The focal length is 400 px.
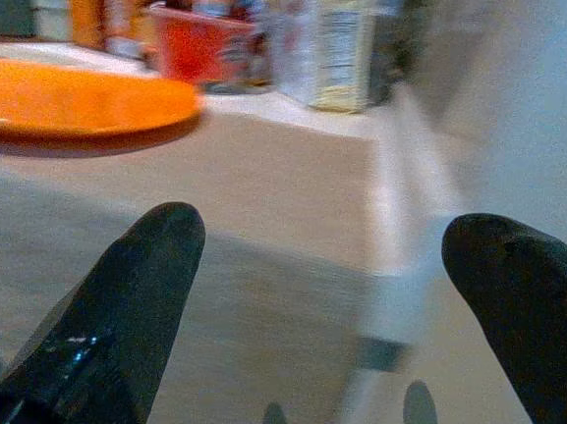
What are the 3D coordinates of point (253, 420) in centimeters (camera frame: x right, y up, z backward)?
(-1.6, -11.3, -22.0)

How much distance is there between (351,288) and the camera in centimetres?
16.2

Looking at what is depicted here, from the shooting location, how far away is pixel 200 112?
1.182 feet

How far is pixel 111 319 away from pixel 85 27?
2.252 ft

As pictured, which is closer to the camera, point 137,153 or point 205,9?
point 137,153

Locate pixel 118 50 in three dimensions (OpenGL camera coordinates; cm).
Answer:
(-25.1, 24.6, -60.5)

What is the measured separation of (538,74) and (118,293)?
120 mm

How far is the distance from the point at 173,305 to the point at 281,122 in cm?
31.2

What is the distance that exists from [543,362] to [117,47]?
672 mm

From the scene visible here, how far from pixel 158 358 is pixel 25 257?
17.9 centimetres

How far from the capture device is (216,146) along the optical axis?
0.920 feet

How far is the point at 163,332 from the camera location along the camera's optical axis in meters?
0.076

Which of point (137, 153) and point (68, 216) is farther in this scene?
point (137, 153)

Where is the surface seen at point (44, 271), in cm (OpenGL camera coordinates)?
(-12.5, -3.1, -21.3)

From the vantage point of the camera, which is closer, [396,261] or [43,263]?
[396,261]

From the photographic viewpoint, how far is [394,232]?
0.606 feet

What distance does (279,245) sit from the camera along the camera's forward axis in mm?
169

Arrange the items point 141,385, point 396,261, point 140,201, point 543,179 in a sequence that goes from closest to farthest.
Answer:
point 141,385, point 543,179, point 396,261, point 140,201

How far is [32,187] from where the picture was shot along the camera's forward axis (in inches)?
7.56

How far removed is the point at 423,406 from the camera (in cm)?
17.4

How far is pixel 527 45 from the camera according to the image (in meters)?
0.113

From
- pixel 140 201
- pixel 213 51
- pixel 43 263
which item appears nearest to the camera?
pixel 140 201
